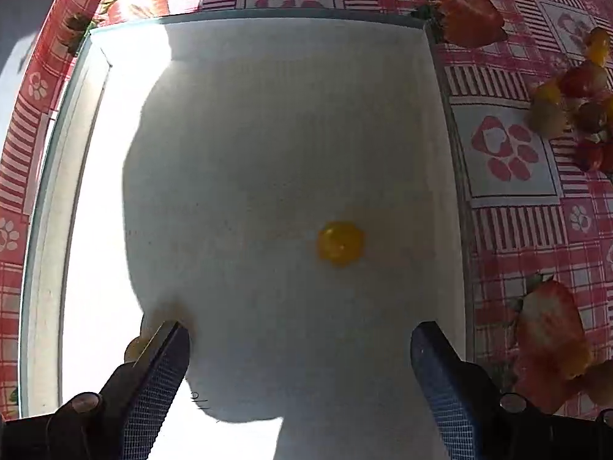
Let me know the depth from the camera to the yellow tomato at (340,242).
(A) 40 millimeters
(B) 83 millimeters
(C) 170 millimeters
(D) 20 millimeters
(C)

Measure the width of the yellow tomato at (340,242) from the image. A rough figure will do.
22 millimeters

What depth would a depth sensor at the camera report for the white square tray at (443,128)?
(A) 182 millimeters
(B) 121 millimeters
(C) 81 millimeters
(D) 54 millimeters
(A)

